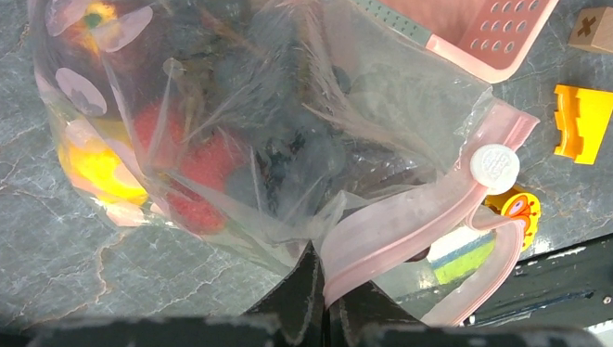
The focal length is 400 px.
1. Let me know the depth of the spot at pixel column 501, row 340.
Approx. 3.1 cm
2. What's the spatial distance between the spot at pixel column 593, row 147 and the spot at pixel column 499, row 48?
Approx. 14.7 cm
3. Estimate depth: the spot at pixel column 532, row 69.
Approx. 34.4 cm
4. The spot at pixel column 435, row 203 — depth?
Approx. 11.0 cm
